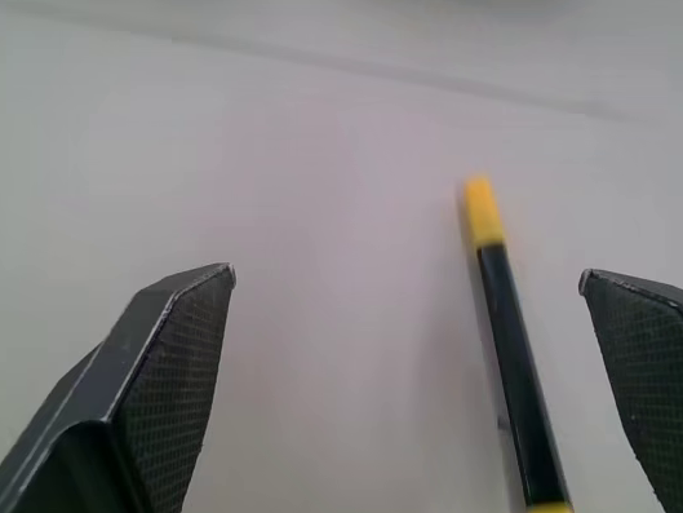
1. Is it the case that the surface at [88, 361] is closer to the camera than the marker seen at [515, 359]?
yes
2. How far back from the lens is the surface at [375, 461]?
around 13.8 cm
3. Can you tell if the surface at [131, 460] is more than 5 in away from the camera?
no
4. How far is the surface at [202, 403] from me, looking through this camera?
around 8.2 cm
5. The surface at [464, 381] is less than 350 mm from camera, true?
yes
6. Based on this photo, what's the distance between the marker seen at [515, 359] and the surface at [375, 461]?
around 5.5 cm
